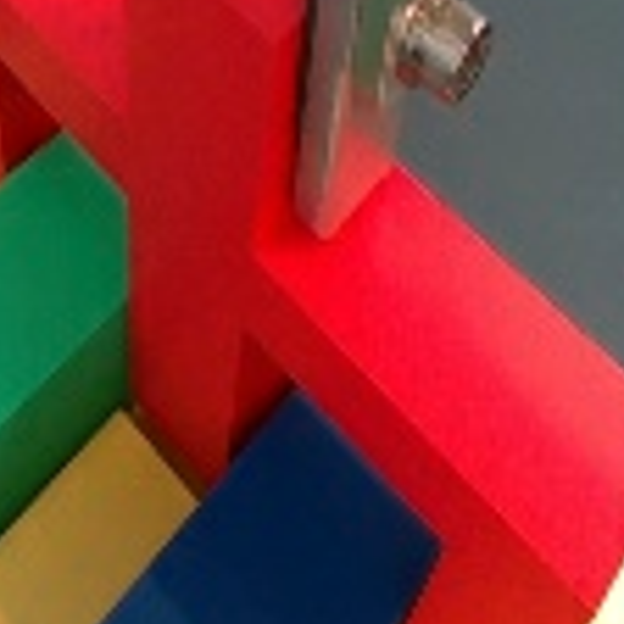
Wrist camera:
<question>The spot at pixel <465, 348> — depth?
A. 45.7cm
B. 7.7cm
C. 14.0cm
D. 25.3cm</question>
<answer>C</answer>
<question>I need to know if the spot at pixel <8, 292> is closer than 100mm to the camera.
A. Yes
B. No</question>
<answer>B</answer>
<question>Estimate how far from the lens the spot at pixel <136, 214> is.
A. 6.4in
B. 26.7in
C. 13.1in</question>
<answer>A</answer>
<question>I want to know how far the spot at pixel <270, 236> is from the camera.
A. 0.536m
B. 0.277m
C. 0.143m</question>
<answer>C</answer>
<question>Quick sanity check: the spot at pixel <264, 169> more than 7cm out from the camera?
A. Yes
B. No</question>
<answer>A</answer>
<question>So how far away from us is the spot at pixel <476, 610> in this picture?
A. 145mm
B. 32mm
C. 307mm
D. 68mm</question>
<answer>A</answer>
